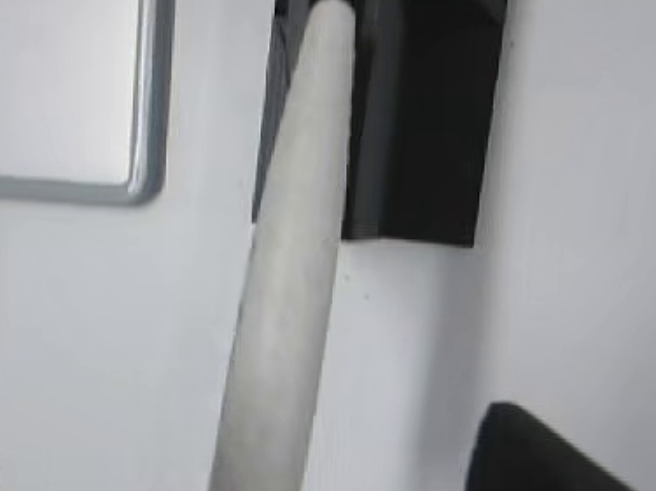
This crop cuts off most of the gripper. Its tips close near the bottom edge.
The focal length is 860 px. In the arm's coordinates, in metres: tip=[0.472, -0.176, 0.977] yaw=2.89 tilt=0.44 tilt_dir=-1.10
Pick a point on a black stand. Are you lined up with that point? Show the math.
Black stand: at (424, 72)
Going straight down, the gripper lands at: (302, 406)
Gap right in the picture ≈ 0.013 m
Gap up in the picture ≈ 0.084 m
Picture right, in the arm's axes = (cos(yaw), sin(yaw)) = (cos(2.89), sin(2.89)) = (-0.969, 0.249)
Picture up, in the arm's axes = (-sin(yaw), cos(yaw)) = (-0.249, -0.969)
Move = gap right · picture right + gap up · picture up = 0.013 · (-0.969, 0.249) + 0.084 · (-0.249, -0.969) = (-0.034, -0.078) m
New position = tip + move = (0.472, -0.176) + (-0.034, -0.078) = (0.438, -0.254) m
Length of the move = √((-0.034)² + (-0.078)²) = 0.085 m
Lined up (within 0.02 m)? 0.085 ≥ 0.02, so no
